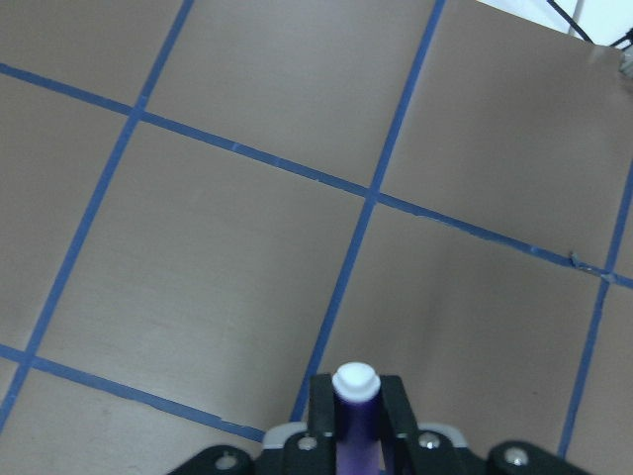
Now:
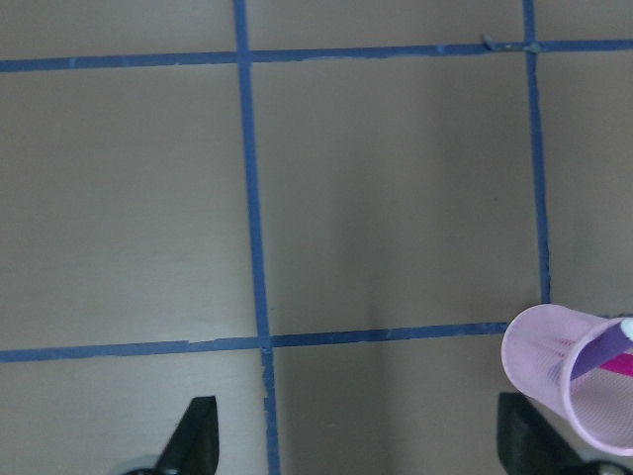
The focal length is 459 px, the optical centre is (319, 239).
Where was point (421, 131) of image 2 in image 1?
[496, 310]
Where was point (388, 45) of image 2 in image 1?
[491, 230]
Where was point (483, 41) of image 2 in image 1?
[570, 256]
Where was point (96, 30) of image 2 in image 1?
[264, 129]
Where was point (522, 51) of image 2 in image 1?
[599, 277]
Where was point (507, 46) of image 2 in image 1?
[589, 268]
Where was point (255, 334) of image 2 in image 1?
hidden
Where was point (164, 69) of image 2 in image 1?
[305, 180]
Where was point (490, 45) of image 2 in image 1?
[574, 261]
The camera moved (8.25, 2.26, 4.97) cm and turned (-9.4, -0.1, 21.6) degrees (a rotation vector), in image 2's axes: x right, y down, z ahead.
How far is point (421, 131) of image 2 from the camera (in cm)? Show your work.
In image 1: (496, 310)
Lens distortion: small
Without the rotation = (496, 310) rotated by (9.4, 0.1, -21.6) degrees = (497, 166)
Parallax in x = 497 − 421 = 76 px
Pixels from centre = 497 − 319 = 178 px
Depth = (focal length × move right − pixels from centre × move ahead) / parallax = (459 × 8.25 − 178 × 4.97) / 76 = (3786.75 − 884.66) / 76 = 2902.09 / 76 = 38.2 cm
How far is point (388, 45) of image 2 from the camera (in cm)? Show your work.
In image 1: (491, 230)
Lens distortion: small
Without the rotation = (491, 230) rotated by (9.4, 0.1, -21.6) degrees = (467, 90)
Parallax in x = 467 − 388 = 79 px
Pixels from centre = 467 − 319 = 148 px
Depth = (focal length × move right − pixels from centre × move ahead) / parallax = (459 × 8.25 − 148 × 4.97) / 79 = (3786.75 − 735.56) / 79 = 3051.19 / 79 = 38.6 cm
